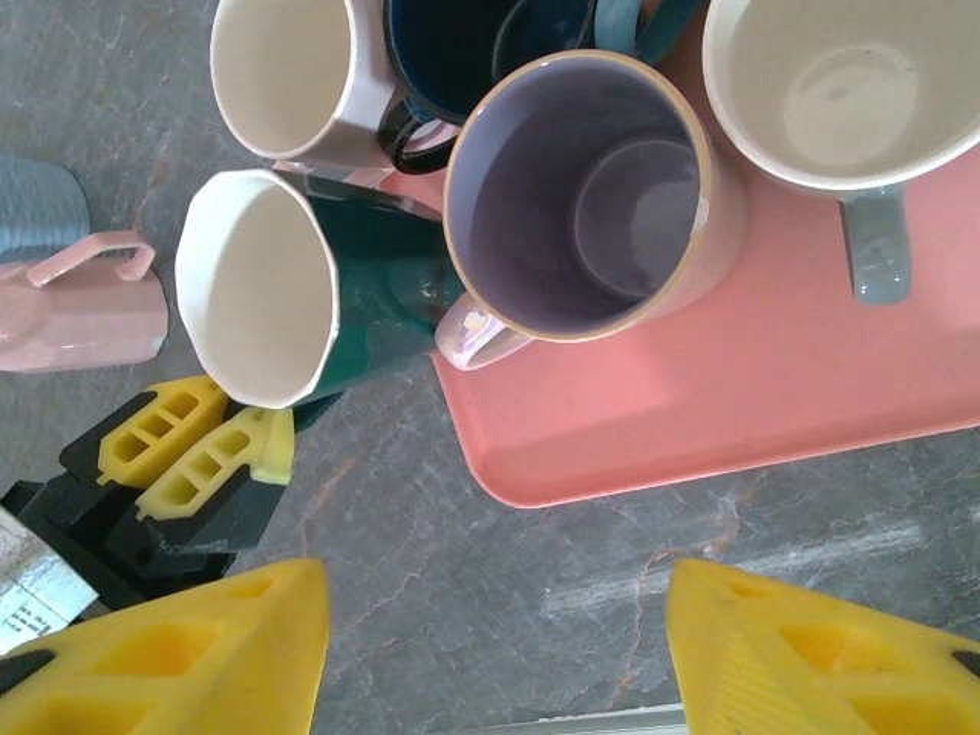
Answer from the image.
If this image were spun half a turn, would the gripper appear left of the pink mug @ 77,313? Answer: yes
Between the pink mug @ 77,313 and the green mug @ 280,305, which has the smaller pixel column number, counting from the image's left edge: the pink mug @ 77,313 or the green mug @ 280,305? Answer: the pink mug
